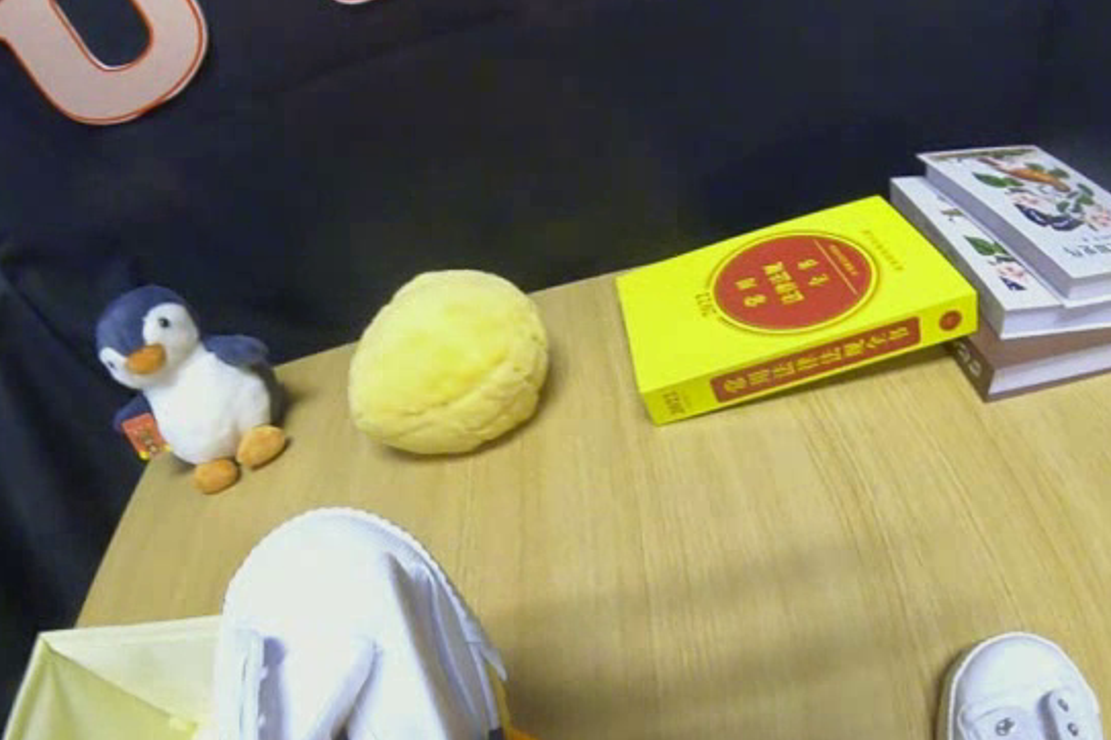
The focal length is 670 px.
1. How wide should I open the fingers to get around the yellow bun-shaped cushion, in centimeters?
Somewhere near 14.8 centimetres.
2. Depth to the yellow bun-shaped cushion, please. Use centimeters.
Its depth is about 47.0 centimetres.
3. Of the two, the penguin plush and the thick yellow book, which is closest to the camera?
The thick yellow book is nearer.
